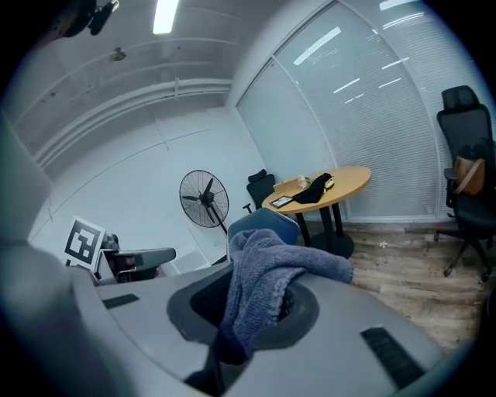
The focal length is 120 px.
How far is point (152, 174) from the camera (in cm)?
136.2
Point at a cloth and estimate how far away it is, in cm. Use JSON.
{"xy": [311, 195], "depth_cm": 65.2}
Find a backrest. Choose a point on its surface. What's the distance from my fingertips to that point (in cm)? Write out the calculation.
Where the fingertips would meet: pixel (240, 256), depth ≈ 10.7 cm
Backrest: pixel (260, 186), depth ≈ 194.6 cm
Ahead = object depth − fingertip depth = 194.6 − 10.7 = 183.9 cm
Right of the fingertips ≈ 22.4 cm
Down from the fingertips ≈ -30.3 cm
Total distance = √(ahead² + right² + down²) = √(183.9² + 22.4² + (-30.3)²) = 187.7 cm
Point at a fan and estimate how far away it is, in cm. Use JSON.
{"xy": [202, 193], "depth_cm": 140.3}
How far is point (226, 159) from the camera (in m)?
1.890
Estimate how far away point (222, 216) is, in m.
1.420
